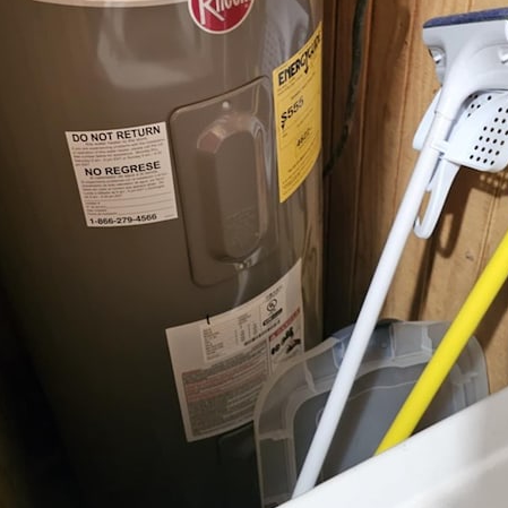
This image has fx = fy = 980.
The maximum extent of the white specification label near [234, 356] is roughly 0.3 m.
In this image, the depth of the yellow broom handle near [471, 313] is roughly 1.3 m.
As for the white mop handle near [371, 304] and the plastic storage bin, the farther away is the plastic storage bin.
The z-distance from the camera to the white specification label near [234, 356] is 1.3 m.
